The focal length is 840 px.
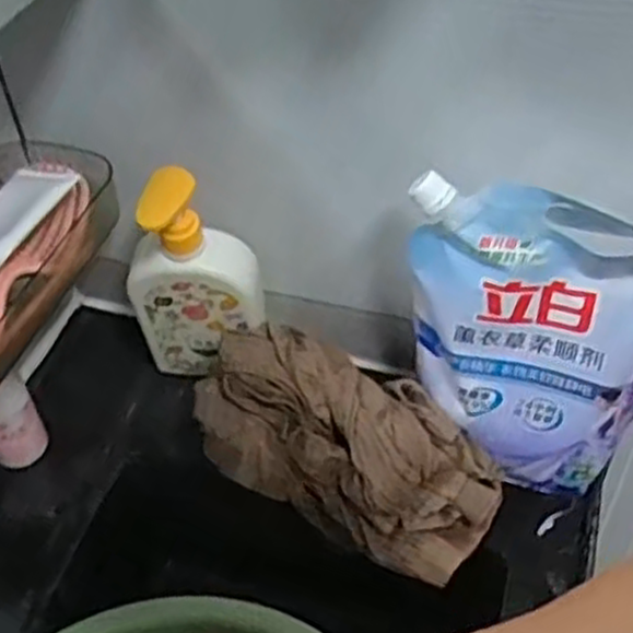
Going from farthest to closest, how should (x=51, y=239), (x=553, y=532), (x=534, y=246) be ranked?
(x=553, y=532)
(x=51, y=239)
(x=534, y=246)

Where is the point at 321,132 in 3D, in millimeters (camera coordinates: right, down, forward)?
(4, -134, 610)

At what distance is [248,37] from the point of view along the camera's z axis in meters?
0.56

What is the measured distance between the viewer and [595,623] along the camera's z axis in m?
0.40

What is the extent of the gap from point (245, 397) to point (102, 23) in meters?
0.29

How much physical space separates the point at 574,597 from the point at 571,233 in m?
0.22

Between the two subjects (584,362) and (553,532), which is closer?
(584,362)

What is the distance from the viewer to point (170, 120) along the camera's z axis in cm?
62.3

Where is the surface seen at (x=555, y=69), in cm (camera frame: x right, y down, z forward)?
(15.0, -15.5, 52.5)

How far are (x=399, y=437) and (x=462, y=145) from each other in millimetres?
213

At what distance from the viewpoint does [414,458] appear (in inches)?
24.09

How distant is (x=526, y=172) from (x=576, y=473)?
232 millimetres

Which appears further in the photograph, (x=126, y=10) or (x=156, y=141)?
(x=156, y=141)

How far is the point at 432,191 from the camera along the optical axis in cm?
54.0

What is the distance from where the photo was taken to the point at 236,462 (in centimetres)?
63.5

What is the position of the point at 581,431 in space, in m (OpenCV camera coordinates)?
(0.191, 0.083, 0.612)

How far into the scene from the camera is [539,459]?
64.2cm

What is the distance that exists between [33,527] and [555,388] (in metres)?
0.41

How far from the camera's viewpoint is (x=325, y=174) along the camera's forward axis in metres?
0.64

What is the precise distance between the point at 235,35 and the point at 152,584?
0.47 metres

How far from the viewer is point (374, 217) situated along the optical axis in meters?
0.66

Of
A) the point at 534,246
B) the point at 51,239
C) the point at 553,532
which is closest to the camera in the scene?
the point at 534,246
